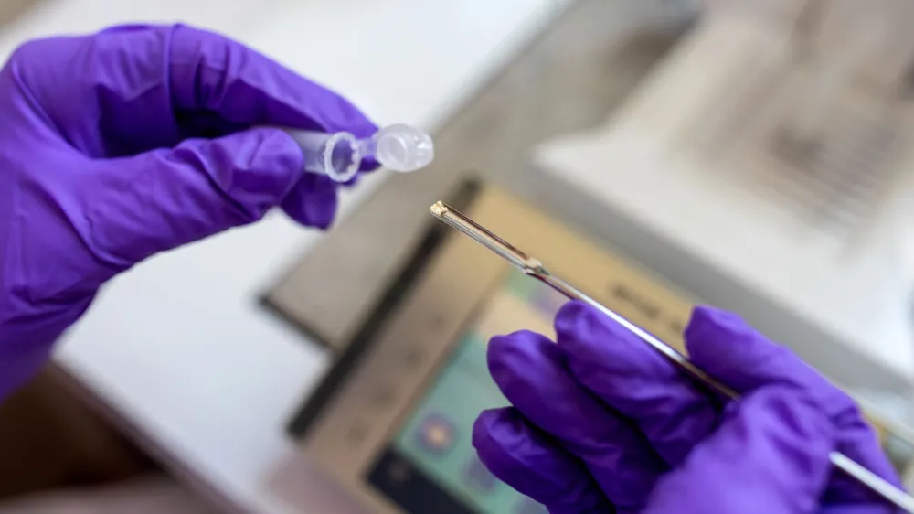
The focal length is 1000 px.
Depth estimate for the microcentrifuge tube located at 355,150, please. No need to be exact. Tell me briefly. Estimated at 23 centimeters.
The point at 192,285 farther than the point at 47,196 by? No need to be exact. Tell me briefly. Close to 10 centimeters.
The open tube cap located at 403,148 and the microcentrifuge tube located at 355,150: distance? No need to be exact. Tell me briefly. Close to 2 centimeters.
depth from camera for the open tube cap
No need to be exact. Tell me briefly. Roughly 21 centimeters from the viewpoint.
Which object has the greater depth, the point at 768,374 or the point at 117,132? Answer in a sentence. The point at 117,132, it's more distant.
Can you estimate how far the point at 192,285 is from the point at 47,196? No need to be exact. Tell me briefly. Approximately 10 centimeters.
Determine the distance from the point at 768,374 to the point at 117,132. No need to be exact. Tell me briefly. Just about 16 centimeters.
